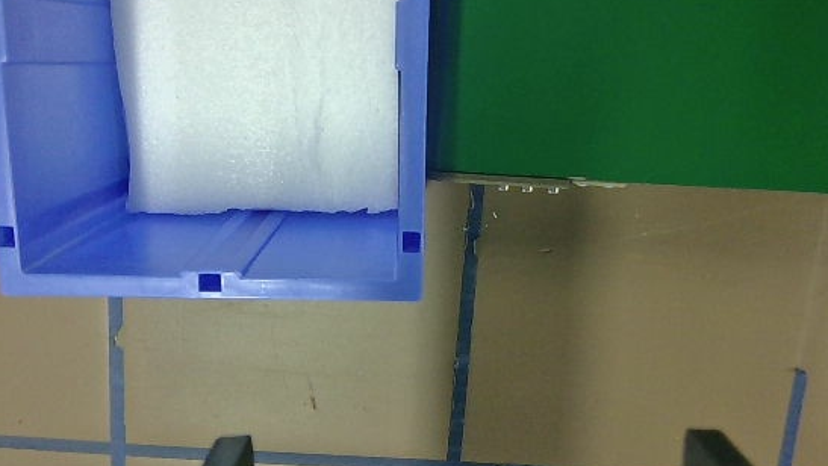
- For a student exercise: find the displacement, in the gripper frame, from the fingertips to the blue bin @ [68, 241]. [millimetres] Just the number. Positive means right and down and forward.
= [-193, -11, 212]
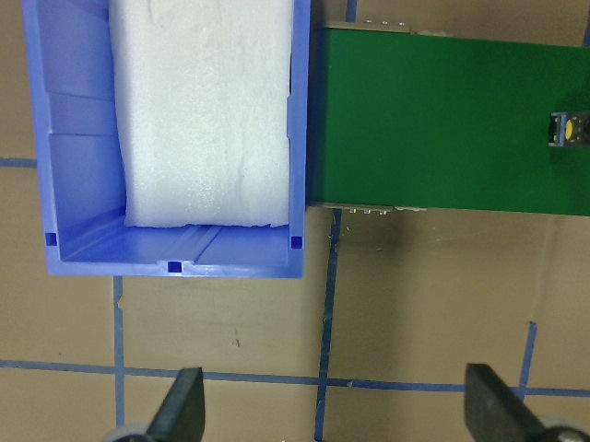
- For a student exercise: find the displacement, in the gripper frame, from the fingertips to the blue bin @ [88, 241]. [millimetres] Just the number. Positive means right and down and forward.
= [-196, -16, 215]
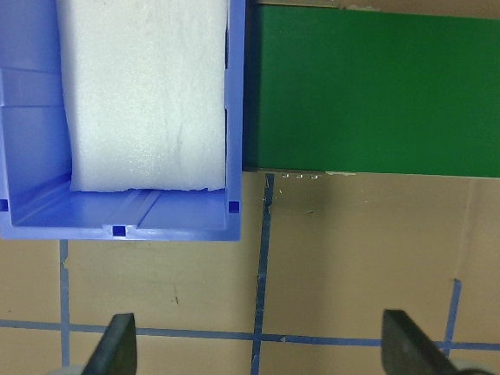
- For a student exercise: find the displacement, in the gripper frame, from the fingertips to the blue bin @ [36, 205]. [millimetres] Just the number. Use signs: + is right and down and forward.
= [-186, -7, 211]
